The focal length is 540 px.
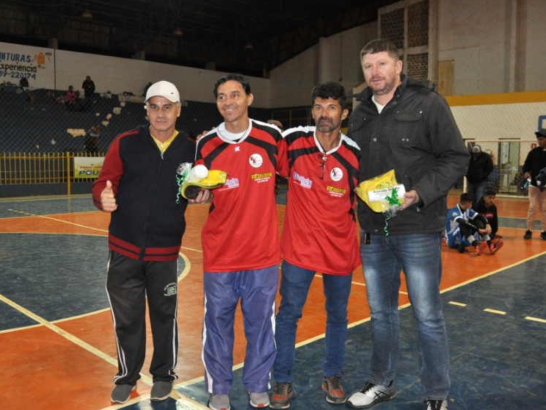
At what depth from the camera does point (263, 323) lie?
3.42 metres

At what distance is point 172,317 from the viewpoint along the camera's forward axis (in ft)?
11.9

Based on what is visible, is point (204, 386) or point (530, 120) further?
point (530, 120)

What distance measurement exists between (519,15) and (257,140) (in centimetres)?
2424

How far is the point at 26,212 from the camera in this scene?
14.0 meters

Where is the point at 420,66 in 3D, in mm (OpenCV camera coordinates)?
(7133, -6724, 26663)

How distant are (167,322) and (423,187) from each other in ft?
6.14

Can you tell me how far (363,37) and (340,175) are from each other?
2918 cm

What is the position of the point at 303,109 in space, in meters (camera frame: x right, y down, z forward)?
(1.85, -5.83, 33.28)

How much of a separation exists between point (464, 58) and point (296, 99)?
1151 cm

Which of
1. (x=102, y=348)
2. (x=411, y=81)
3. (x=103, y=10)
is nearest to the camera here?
(x=411, y=81)

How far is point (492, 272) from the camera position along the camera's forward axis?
298 inches

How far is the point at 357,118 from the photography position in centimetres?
347

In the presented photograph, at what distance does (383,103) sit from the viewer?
3339 millimetres

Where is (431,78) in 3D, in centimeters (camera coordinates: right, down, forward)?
(743, -590, 2573)

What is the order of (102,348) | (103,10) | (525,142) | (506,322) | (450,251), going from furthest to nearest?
(103,10) → (525,142) → (450,251) → (506,322) → (102,348)

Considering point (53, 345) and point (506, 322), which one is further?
point (506, 322)

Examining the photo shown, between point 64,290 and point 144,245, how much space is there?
131 inches

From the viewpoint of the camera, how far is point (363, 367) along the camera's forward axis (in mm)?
4146

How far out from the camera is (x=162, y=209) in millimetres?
3479

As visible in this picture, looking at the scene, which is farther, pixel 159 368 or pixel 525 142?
pixel 525 142

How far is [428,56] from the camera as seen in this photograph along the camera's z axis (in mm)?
26145

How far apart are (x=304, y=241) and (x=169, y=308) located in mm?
1026
